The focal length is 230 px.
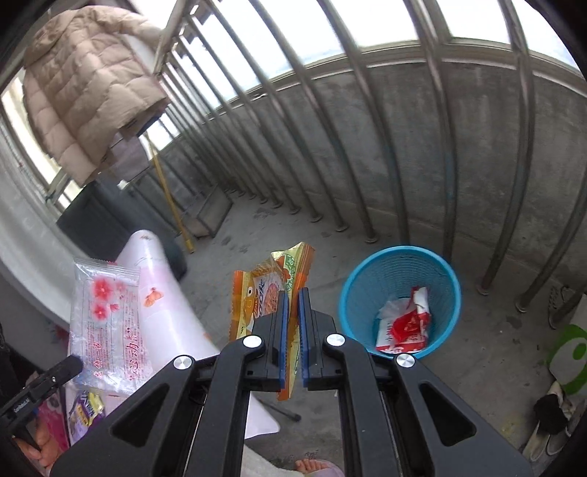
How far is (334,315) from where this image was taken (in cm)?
67.4

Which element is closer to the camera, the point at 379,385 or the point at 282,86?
the point at 379,385

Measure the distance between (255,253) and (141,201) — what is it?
1074 mm

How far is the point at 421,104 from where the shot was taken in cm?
38.0

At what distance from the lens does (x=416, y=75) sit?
32.5 cm

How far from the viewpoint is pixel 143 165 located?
1.174m

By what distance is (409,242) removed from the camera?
24.93 inches

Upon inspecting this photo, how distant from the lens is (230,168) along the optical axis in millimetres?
1327

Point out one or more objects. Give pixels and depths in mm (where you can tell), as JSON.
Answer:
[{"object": "blue bin", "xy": [400, 301], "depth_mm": 519}, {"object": "yellow snack bag", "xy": [273, 286]}]

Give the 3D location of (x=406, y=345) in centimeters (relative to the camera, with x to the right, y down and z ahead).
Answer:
(26.3, 23.4, 42.9)

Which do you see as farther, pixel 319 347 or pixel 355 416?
pixel 319 347

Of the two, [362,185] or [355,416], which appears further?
[362,185]

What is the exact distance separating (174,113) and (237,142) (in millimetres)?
702

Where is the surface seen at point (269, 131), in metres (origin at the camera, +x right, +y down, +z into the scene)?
(-0.079, -0.408, 0.755)

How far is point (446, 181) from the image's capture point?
0.369 m

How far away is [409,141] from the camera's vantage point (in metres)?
0.495

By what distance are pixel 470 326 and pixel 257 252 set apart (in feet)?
2.963

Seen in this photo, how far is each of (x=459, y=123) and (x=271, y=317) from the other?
1.787 feet
